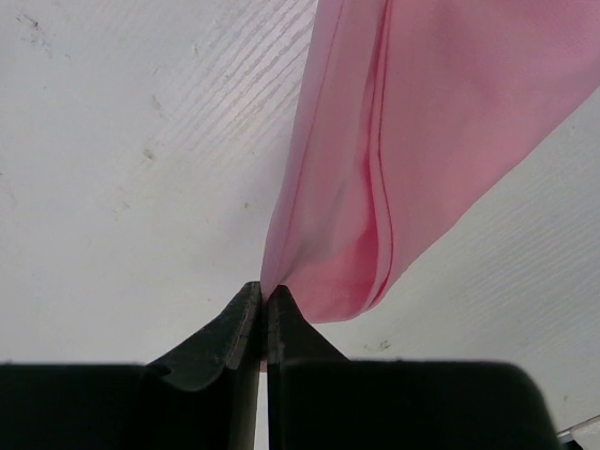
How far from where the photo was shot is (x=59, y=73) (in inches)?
8.75

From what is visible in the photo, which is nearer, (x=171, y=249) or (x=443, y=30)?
(x=443, y=30)

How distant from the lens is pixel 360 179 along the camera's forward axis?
0.221m

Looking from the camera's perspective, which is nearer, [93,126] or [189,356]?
[189,356]

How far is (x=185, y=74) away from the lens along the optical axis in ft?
0.711

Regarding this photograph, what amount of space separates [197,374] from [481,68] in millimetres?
188

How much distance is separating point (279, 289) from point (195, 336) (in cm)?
4.3

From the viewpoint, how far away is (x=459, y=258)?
9.63 inches

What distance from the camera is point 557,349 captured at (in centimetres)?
26.3

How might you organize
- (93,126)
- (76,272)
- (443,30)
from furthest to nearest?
(76,272), (93,126), (443,30)

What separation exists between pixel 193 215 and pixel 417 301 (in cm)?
14.7

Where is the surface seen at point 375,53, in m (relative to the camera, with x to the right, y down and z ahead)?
(0.035, -0.080, 0.199)

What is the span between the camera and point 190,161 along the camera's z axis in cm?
23.6

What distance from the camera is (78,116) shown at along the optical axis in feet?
0.759

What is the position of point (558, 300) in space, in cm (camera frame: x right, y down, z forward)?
(15.2, 4.5, 24.9)

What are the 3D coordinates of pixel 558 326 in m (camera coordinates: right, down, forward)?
(0.157, 0.062, 0.256)

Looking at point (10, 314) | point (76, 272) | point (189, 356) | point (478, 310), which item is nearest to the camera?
point (189, 356)

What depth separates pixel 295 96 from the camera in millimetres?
216

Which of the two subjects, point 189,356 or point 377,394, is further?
point 189,356

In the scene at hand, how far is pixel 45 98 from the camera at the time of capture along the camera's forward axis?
229 mm

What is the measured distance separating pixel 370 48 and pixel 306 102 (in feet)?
0.125

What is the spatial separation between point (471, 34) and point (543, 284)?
146 millimetres

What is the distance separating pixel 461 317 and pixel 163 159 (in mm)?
203
